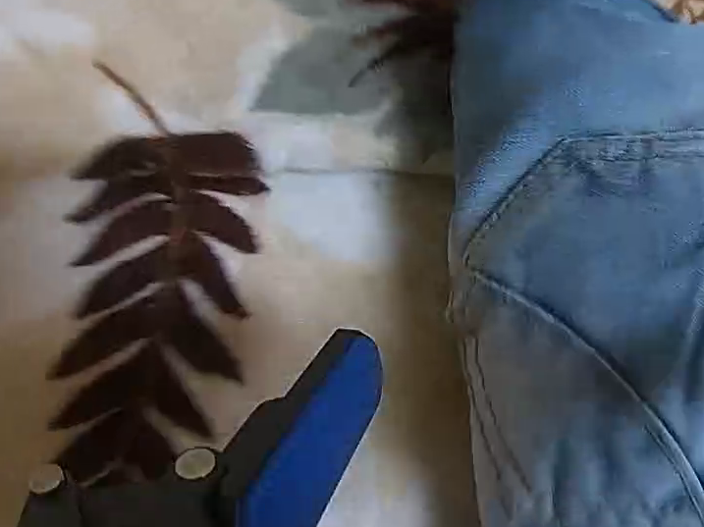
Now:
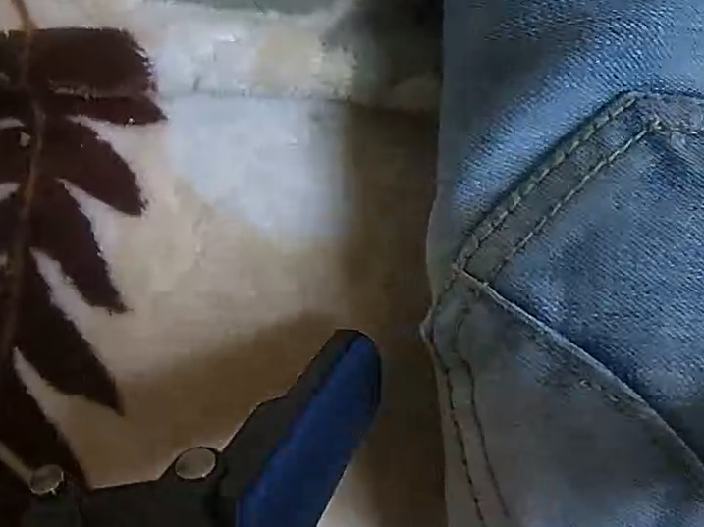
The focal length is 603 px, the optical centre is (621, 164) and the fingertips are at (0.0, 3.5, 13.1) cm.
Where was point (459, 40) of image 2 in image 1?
[460, 119]
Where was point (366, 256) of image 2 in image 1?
[421, 271]
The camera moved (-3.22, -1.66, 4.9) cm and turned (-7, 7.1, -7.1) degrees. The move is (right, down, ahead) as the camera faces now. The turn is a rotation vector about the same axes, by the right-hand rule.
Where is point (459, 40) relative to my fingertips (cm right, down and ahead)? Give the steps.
In image 1: (460, 119)
Lens distortion: small
With the camera's turn undone = (460, 119) rotated by (7, -7.1, 7.1) degrees = (385, 15)
Disparity in x = 385 - 459 = -74 px
Pixels from centre = 385 - 621 = -236 px
Depth = (focal length × move right - pixels from centre × move ahead) / disparity = (603 × (-3.22) - (-236) × 4.9) / (-74) = (-1941.66 - (-1156.4)) / (-74) = -785.26 / (-74) = 10.6 cm
Right of the camera = (x - centre x) × depth / focal length = (459 - 621) × 10.6 / 603 = -2.8 cm
Down from the camera = (y - centre y) × depth / focal length = (40 - 164) × 10.6 / 603 = -2.2 cm
From the fingertips = (right, down, depth) - fingertips = (-2.8, -2.2, 10.6) - (0.0, 3.5, 13.1) = (-2.8, -5.7, -2.5) cm
Would the fingertips close on that exact spot? no
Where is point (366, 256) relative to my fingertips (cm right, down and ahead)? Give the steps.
In image 1: (421, 271)
Lens distortion: noticeable, but triangulation still works here
With the camera's turn undone = (421, 271) rotated by (7, -7.1, 7.1) degrees = (329, 169)
Disparity in y = 169 - 256 = -87 px
Pixels from centre = 169 - 164 = 5 px
Depth = (focal length × move down - pixels from centre × move ahead) / disparity = (603 × (-1.66) - 5 × 4.9) / (-87) = (-1000.98 - 24.5) / (-87) = -1025.48 / (-87) = 11.8 cm
Right of the camera ≈ -5.3 cm
Down from the camera ≈ 1.9 cm
From the fingertips = (right, down, depth) - fingertips = (-5.3, 1.9, 11.8) - (0.0, 3.5, 13.1) = (-5.3, -1.6, -1.3) cm
Would the fingertips close on that exact spot? no
